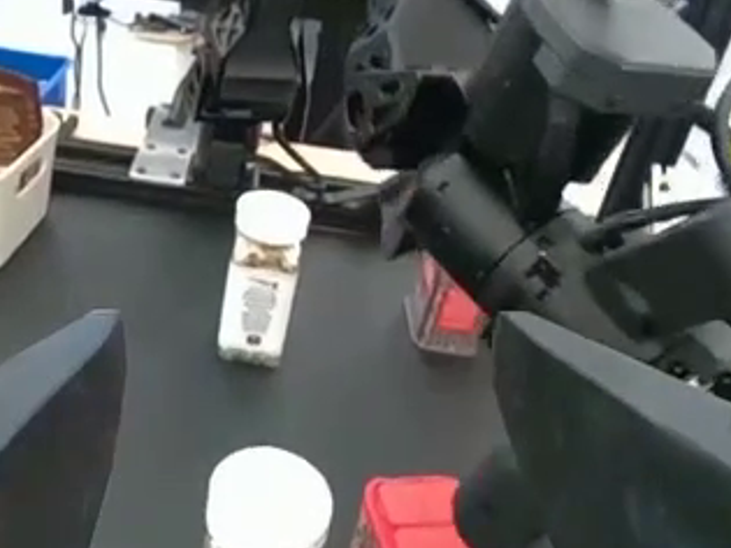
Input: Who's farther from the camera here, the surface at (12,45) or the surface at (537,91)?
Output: I'd go with the surface at (12,45).
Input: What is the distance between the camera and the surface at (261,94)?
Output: Somewhere near 60.3 cm.
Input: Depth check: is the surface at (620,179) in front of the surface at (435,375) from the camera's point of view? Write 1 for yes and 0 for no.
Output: 0
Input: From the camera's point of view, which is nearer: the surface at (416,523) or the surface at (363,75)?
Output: The surface at (416,523) is closer.
